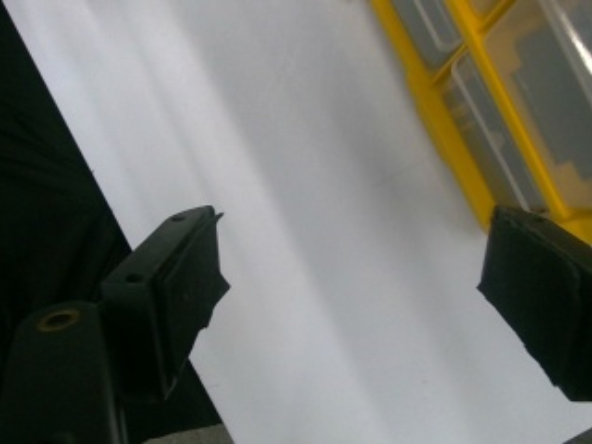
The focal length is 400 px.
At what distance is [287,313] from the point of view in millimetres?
354

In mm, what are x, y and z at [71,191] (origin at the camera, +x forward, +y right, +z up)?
(417, -225, 31)

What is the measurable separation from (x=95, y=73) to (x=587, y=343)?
0.394 m

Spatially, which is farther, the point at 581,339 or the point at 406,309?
the point at 406,309

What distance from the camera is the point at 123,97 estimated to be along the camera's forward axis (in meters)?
0.355

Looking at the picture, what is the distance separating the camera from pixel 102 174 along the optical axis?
0.356 meters

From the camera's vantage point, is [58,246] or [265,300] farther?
[58,246]

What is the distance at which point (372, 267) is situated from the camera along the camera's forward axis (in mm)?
351

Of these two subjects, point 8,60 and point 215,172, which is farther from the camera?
point 8,60

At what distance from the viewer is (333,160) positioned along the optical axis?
35.1 centimetres

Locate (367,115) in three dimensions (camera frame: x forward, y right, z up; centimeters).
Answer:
(34.9, 6.3, 9.3)

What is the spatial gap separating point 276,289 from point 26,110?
0.988ft

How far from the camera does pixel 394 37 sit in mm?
327

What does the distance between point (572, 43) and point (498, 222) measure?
0.113 meters

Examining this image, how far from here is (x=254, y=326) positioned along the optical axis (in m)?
0.355

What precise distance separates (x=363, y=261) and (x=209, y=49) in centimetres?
22.9

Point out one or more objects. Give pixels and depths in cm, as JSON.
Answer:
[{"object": "cabinet", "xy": [576, 139], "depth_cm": 18.7}, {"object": "counter", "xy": [298, 230], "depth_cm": 35.3}]

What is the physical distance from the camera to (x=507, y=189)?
0.287 meters
